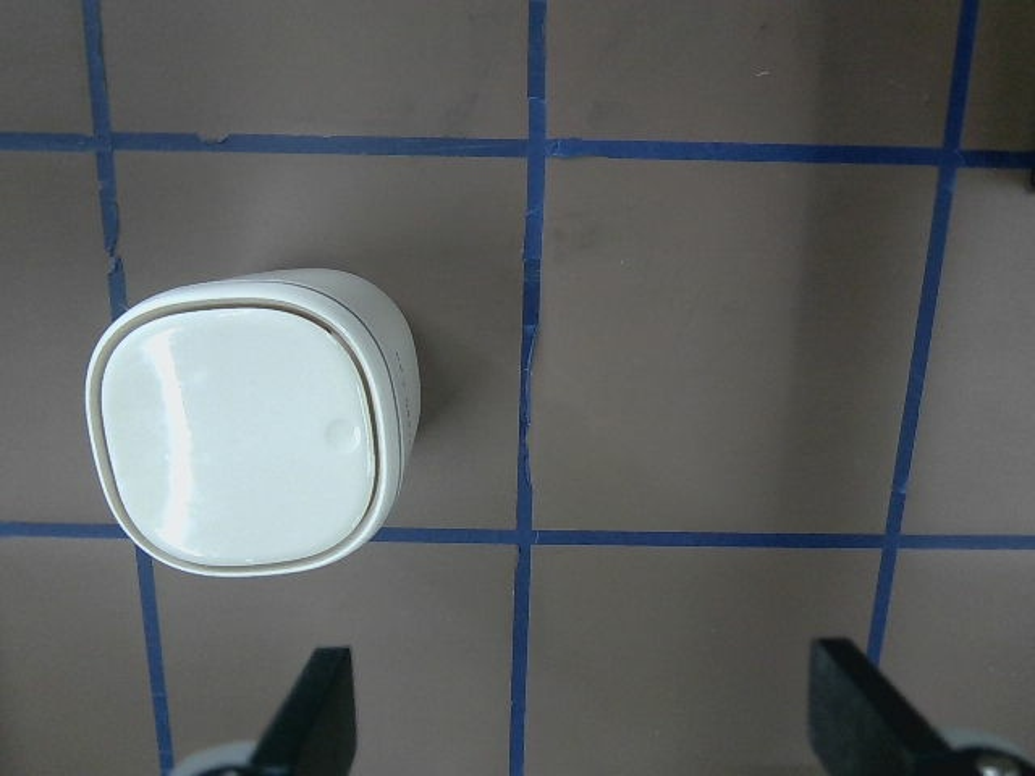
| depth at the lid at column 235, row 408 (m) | 0.317 |
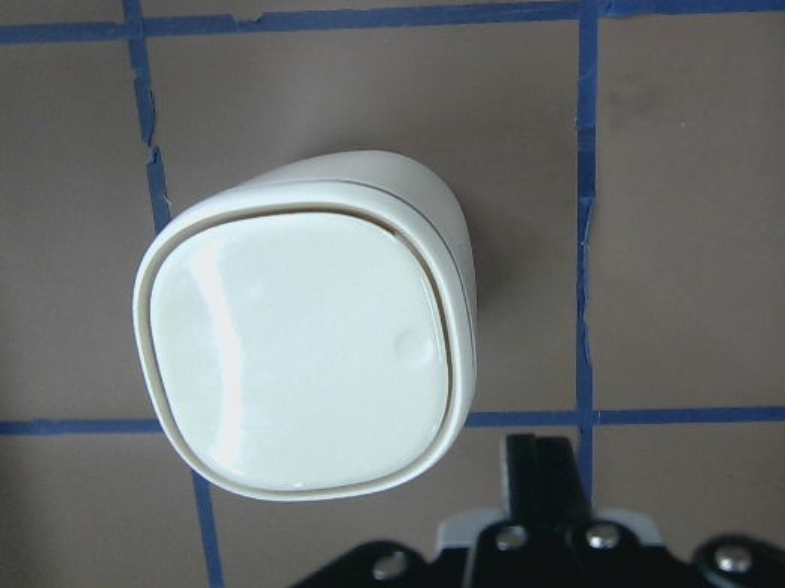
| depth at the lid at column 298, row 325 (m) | 0.268 |
